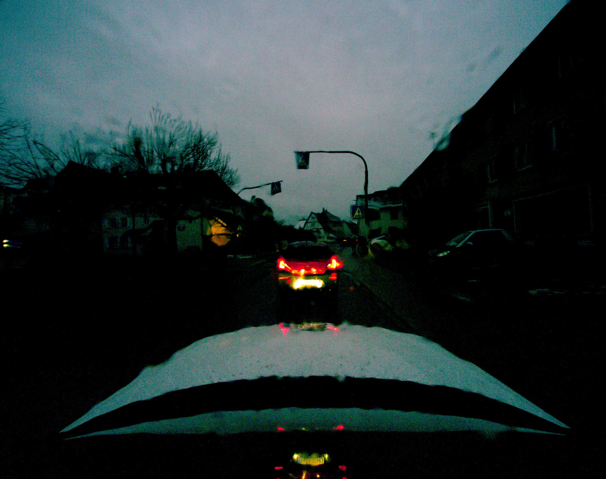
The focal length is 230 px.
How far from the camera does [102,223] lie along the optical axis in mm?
26086

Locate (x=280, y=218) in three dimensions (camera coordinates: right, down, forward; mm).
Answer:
(-3639, -2680, 31367)

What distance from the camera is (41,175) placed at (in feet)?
39.0

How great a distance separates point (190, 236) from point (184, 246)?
46.6 inches

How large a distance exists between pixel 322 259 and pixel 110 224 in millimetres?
31123

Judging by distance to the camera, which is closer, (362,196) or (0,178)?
(0,178)

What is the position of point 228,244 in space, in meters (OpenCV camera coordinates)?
(-8.61, 0.67, 24.87)

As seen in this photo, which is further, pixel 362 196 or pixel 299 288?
pixel 362 196

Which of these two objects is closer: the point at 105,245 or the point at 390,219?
the point at 105,245

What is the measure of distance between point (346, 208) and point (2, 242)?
3702 inches

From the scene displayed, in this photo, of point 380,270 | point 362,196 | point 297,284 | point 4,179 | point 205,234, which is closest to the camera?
point 297,284

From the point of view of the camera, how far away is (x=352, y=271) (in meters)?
10.1

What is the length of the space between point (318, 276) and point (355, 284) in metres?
2.30

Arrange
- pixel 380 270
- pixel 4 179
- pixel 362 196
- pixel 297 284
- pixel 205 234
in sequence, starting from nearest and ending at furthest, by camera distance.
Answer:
1. pixel 297 284
2. pixel 380 270
3. pixel 4 179
4. pixel 205 234
5. pixel 362 196

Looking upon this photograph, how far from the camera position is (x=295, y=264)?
18.6 feet

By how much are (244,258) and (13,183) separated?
13.7 m

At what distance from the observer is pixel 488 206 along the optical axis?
11.1 meters

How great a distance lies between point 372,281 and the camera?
7537 mm

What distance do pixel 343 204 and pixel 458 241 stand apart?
6.15 metres

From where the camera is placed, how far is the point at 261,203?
188 ft

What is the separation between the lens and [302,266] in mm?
5615

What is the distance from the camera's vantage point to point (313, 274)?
18.2 feet

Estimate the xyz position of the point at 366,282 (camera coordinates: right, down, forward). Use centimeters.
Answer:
(193, 144, 741)
